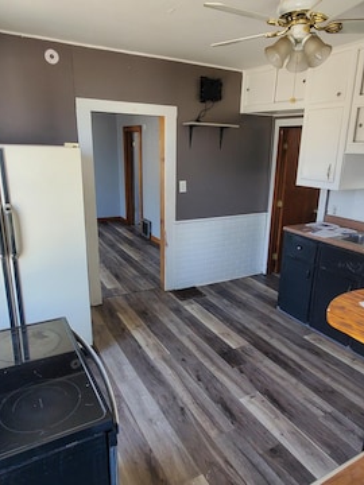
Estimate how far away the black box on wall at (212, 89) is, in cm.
360.9
